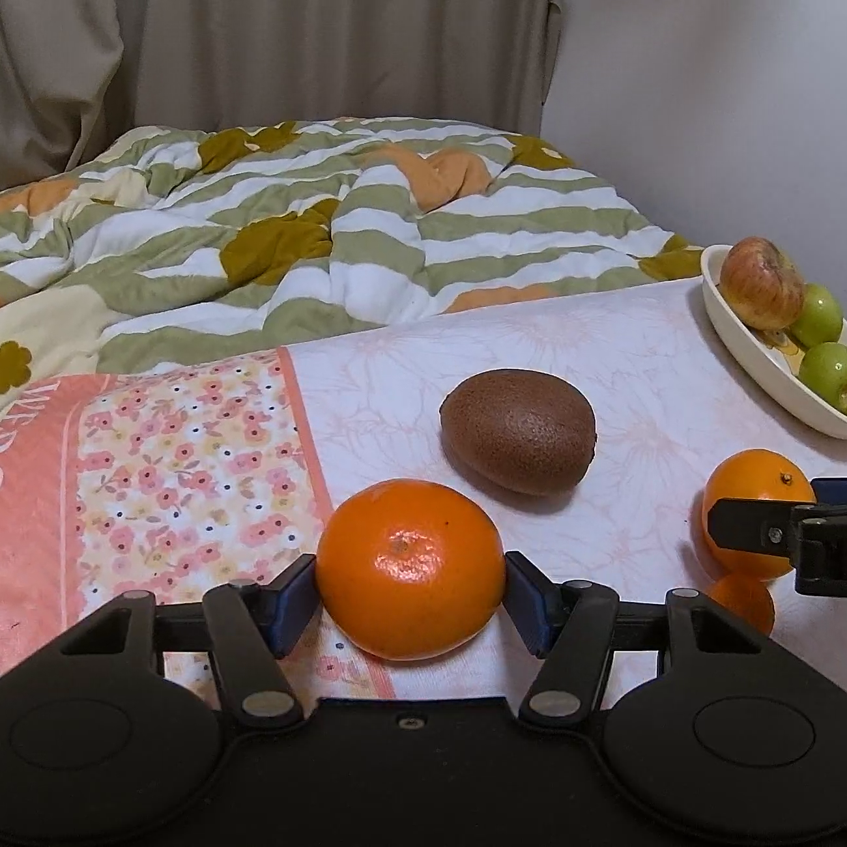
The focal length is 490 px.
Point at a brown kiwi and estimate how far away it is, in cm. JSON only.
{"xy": [519, 427], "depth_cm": 17.3}
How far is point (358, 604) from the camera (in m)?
0.127
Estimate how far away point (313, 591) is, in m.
0.136
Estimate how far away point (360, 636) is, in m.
0.132
